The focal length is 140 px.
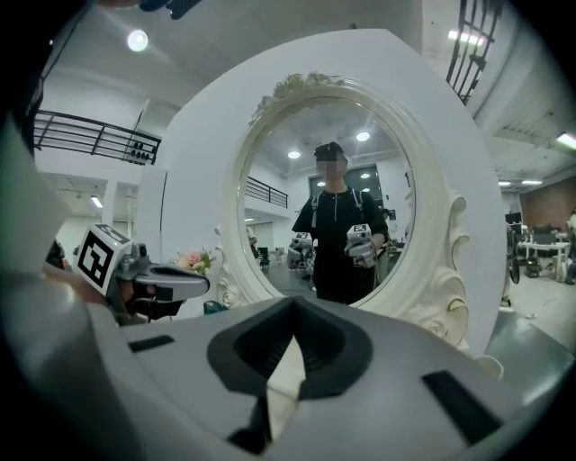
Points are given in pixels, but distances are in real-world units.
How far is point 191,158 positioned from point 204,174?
17.8 centimetres

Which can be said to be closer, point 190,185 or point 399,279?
point 399,279

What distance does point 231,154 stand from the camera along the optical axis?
0.403 meters

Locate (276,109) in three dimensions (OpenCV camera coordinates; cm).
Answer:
(-4.9, -37.2, 33.9)

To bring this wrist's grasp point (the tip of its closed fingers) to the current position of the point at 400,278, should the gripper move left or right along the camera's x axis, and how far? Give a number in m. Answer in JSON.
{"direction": "right", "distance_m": 0.195}

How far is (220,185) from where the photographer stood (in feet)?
1.401

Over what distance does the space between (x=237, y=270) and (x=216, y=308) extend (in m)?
0.138

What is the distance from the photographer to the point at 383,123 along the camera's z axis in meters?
0.219

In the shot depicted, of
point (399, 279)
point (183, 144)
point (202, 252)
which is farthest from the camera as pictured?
point (183, 144)

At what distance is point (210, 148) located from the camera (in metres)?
0.465

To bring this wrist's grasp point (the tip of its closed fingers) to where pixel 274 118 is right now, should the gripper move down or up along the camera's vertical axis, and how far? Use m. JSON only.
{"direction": "up", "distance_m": 0.408}

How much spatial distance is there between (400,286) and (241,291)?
0.383m

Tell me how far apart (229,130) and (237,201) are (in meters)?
0.297

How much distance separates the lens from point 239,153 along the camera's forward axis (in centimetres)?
38.7

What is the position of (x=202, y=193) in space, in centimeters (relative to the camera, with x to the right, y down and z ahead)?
(-34.8, -14.1, 46.4)

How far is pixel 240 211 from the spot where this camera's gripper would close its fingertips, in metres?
0.371

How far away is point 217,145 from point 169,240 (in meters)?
0.520

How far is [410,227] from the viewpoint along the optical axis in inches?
8.01

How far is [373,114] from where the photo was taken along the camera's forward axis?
0.753ft

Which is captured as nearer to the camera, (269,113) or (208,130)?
(269,113)

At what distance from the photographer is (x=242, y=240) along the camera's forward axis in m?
0.401

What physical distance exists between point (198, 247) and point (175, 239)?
210 millimetres

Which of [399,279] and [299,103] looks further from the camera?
[299,103]

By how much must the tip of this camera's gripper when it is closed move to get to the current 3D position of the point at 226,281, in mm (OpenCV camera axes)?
(-211, 118, 299)

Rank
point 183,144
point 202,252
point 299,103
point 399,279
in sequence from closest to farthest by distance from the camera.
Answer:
point 399,279 → point 299,103 → point 202,252 → point 183,144

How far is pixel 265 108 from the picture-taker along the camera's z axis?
13.12 inches

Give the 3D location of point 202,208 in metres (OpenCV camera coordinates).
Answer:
(-0.347, -0.081, 0.462)
